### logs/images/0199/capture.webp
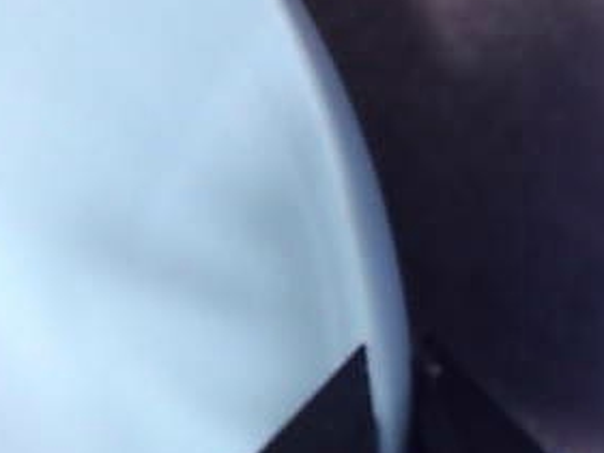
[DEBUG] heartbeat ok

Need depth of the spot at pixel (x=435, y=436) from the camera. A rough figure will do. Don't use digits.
one hundred two millimetres
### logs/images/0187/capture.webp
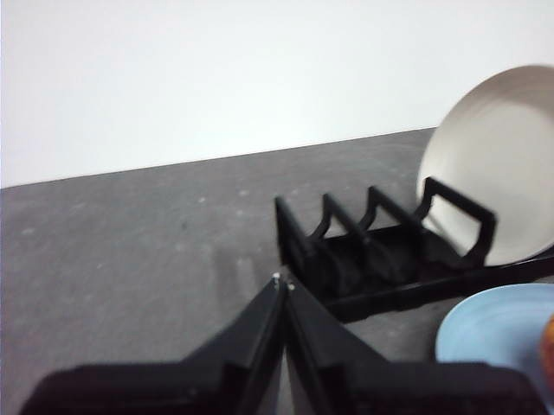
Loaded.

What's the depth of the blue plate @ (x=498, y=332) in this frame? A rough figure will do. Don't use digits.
three hundred twelve millimetres
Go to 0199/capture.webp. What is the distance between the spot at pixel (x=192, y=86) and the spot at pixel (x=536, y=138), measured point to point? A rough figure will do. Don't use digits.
fifty-seven millimetres
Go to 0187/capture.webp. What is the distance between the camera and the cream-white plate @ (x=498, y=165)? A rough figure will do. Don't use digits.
four hundred seven millimetres
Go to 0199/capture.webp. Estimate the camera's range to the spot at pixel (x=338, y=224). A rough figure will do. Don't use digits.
one hundred forty-three millimetres
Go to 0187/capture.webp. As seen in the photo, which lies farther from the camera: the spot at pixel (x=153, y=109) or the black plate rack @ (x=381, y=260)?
the spot at pixel (x=153, y=109)
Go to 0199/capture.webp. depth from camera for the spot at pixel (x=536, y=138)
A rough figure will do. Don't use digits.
one hundred forty-eight millimetres
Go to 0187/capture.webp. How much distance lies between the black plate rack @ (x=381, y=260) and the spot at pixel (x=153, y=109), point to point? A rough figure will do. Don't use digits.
five hundred thirty-two millimetres
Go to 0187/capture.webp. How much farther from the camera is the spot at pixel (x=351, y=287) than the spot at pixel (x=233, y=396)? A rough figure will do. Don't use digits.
two hundred seventy-nine millimetres
